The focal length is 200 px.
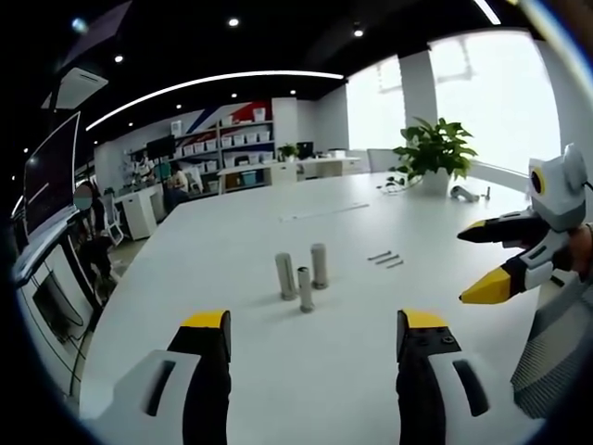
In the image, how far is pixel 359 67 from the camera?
3.193 meters

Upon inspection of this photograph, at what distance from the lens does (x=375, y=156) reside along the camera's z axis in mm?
1619

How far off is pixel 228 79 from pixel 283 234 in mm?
5176

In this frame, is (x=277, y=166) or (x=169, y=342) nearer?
(x=169, y=342)

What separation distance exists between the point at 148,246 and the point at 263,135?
16.661ft

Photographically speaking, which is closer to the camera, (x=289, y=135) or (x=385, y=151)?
(x=385, y=151)

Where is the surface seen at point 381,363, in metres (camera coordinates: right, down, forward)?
(0.073, 0.137, 0.152)

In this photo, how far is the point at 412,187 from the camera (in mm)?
885

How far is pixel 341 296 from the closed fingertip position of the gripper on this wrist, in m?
0.152

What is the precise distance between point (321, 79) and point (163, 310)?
19.404ft

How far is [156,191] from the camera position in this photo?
281.9 centimetres

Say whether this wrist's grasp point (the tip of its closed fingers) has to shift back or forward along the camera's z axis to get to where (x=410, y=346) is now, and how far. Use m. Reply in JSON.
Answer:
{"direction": "back", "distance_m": 0.045}

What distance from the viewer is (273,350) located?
179 mm

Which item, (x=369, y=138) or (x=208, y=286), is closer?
(x=208, y=286)

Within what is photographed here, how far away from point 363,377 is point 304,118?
625.6cm

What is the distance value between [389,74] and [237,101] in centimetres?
421.4

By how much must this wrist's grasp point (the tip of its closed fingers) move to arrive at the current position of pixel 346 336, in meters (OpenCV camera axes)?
(0.038, 0.064, 0.076)

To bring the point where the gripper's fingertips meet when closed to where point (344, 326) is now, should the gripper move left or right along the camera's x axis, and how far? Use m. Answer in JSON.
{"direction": "right", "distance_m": 0.038}

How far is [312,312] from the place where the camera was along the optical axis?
23.3 cm

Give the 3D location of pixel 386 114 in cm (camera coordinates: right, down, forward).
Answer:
(147.3, -212.6, 306.3)

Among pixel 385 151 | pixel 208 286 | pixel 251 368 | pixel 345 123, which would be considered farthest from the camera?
pixel 345 123

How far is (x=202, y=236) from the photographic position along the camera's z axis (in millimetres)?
477

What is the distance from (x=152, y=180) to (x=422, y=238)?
4437 millimetres

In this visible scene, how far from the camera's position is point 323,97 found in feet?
16.199

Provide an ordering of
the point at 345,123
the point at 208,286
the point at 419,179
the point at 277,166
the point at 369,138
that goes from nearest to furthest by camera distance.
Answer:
the point at 208,286 < the point at 419,179 < the point at 277,166 < the point at 369,138 < the point at 345,123

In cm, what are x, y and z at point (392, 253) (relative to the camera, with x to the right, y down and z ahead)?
(15.8, 5.0, 34.6)

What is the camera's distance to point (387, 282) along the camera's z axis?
0.273 m
